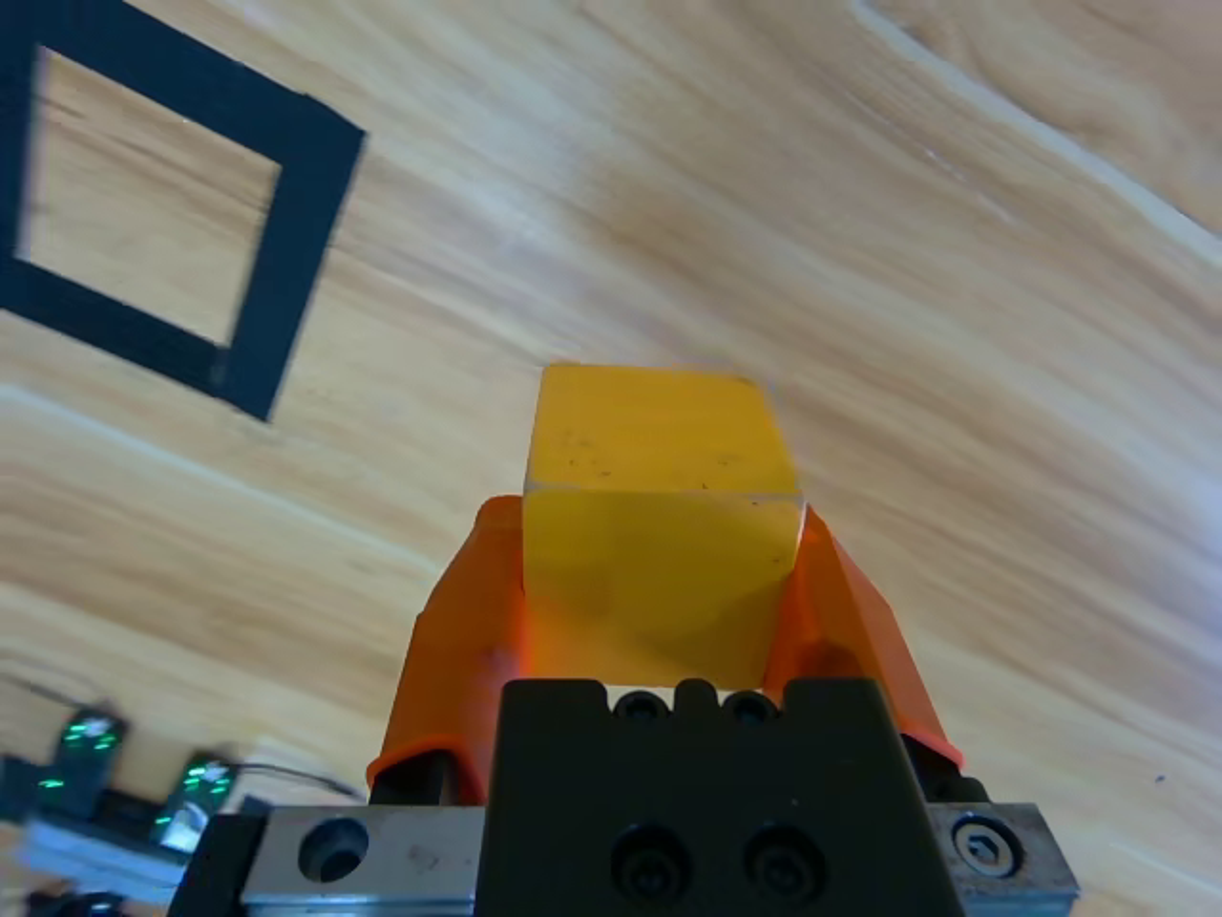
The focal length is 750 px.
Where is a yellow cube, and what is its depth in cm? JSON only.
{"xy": [663, 497], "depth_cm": 11.4}
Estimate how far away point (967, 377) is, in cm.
23.3
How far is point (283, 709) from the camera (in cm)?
32.1
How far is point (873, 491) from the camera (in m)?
0.256
